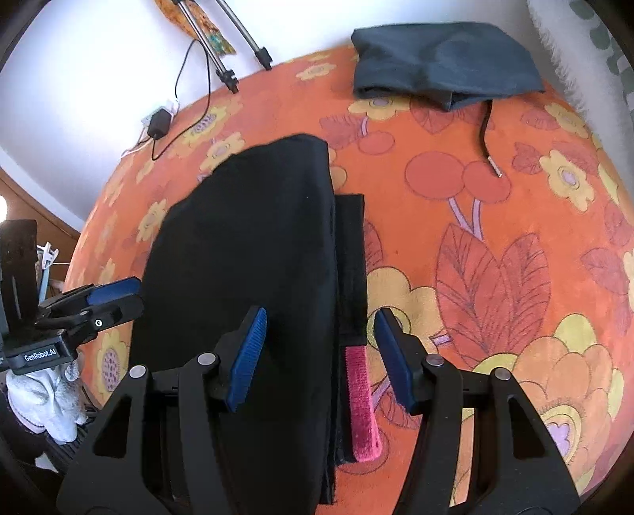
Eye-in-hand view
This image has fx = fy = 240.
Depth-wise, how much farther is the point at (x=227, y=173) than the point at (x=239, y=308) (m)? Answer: 0.060 m
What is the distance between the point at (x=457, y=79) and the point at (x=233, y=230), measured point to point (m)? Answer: 0.252 m
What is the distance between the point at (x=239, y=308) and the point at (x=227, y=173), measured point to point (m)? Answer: 0.124 m
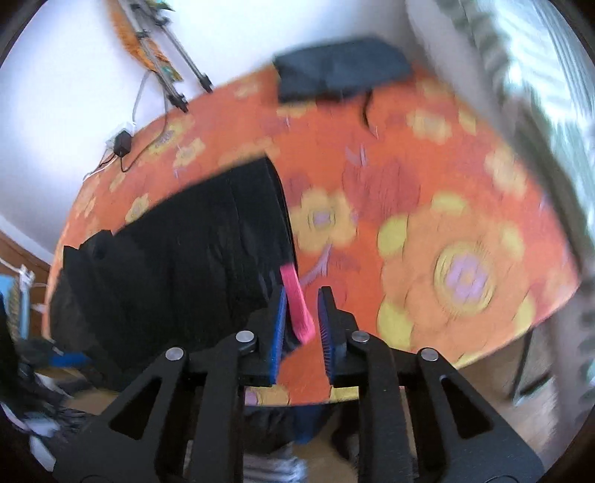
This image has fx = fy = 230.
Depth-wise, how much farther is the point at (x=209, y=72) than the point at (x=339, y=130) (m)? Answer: 0.179 m
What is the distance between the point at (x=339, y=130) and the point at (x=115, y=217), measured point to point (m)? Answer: 0.425 m
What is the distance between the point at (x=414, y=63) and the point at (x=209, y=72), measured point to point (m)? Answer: 0.497 m
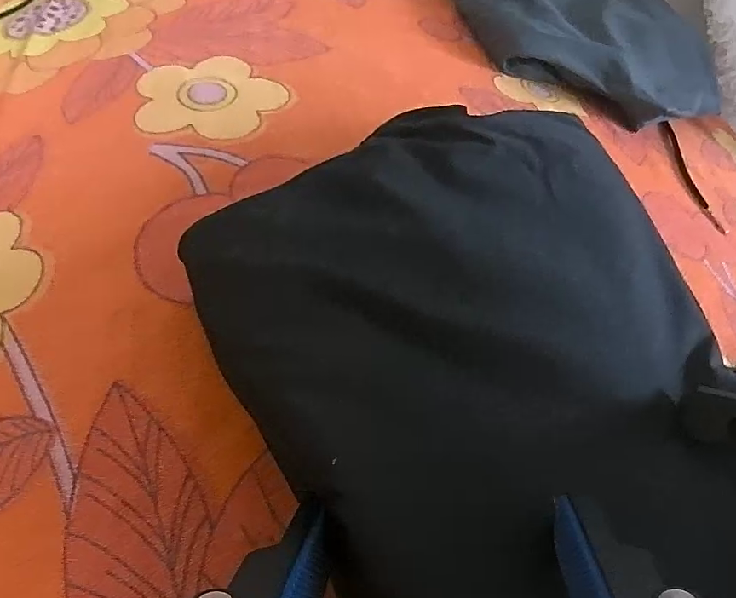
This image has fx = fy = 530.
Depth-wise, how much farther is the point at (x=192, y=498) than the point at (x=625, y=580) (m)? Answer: 0.050 m
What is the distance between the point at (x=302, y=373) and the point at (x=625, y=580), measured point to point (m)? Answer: 0.085 m
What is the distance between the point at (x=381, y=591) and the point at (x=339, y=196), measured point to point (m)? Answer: 0.105 m
